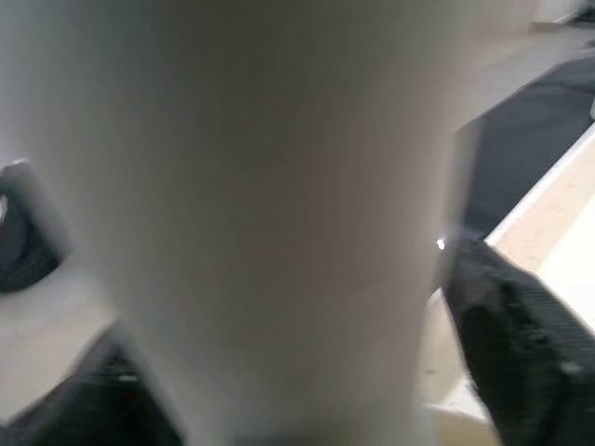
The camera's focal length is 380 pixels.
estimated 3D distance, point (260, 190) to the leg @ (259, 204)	2 mm.
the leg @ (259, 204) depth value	42 mm.
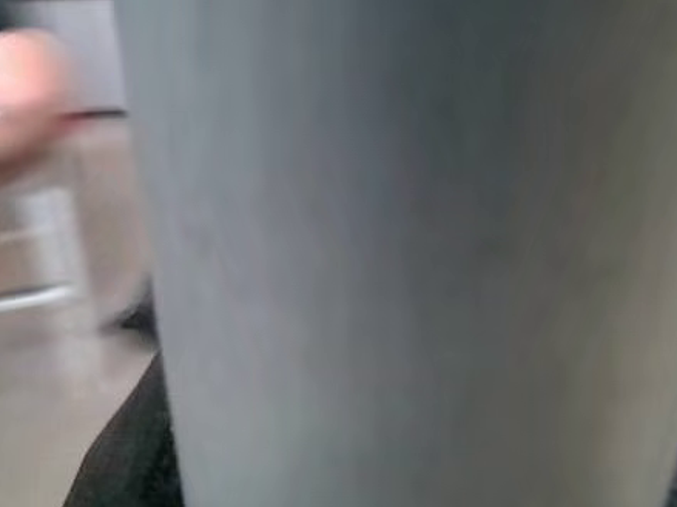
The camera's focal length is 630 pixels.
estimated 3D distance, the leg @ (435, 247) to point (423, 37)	16 mm.
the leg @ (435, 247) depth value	49 mm.
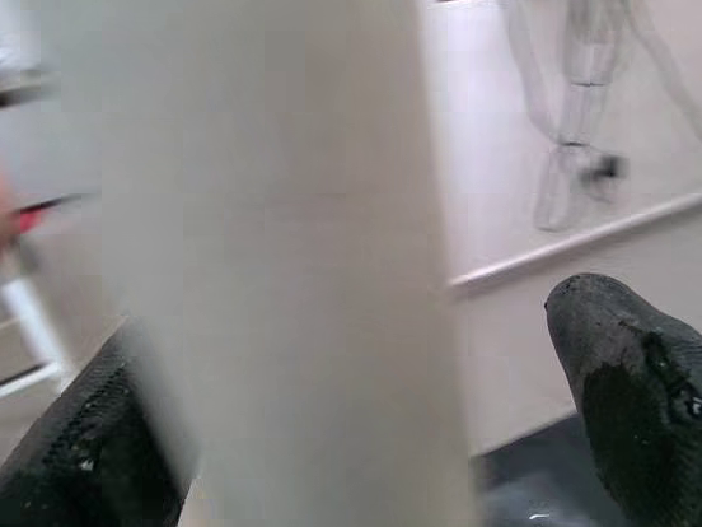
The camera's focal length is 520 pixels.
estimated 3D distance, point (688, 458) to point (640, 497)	11 mm.
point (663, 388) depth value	67 mm.
